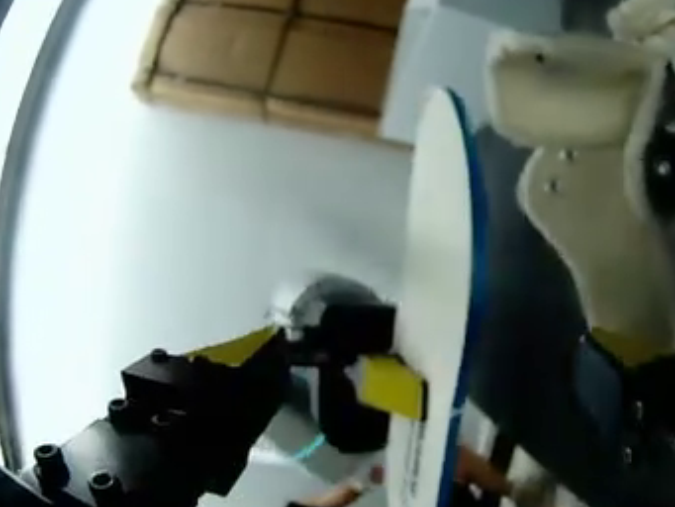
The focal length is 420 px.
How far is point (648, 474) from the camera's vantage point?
171 mm

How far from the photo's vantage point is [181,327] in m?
1.577

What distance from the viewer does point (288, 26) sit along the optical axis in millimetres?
1439

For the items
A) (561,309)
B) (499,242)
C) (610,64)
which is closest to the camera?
(610,64)

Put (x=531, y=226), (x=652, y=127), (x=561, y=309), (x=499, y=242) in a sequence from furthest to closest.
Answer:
(x=499, y=242) → (x=531, y=226) → (x=561, y=309) → (x=652, y=127)

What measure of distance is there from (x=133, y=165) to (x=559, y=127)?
1724 mm

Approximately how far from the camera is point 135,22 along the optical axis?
1.577 m

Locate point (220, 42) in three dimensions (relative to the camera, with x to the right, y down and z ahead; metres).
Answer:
(-0.494, -0.784, 1.451)

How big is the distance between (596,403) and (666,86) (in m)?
0.114

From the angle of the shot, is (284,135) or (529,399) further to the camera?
(284,135)

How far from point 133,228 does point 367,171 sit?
0.982 metres

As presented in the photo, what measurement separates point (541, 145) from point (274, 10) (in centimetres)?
157.9

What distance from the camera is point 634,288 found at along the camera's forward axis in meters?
0.156

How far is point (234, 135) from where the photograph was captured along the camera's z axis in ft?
5.149

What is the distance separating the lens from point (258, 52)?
1445mm

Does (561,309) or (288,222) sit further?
(288,222)

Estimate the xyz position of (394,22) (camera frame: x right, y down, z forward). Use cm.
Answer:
(18.9, -87.2, 141.7)

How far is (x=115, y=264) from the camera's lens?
157.8cm

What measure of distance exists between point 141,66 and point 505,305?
162.7cm

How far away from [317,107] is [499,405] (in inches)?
49.75

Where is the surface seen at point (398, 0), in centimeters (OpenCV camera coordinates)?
(20.2, -97.8, 141.6)

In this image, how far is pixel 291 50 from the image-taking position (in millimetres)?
1438

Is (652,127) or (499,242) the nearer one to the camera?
(652,127)
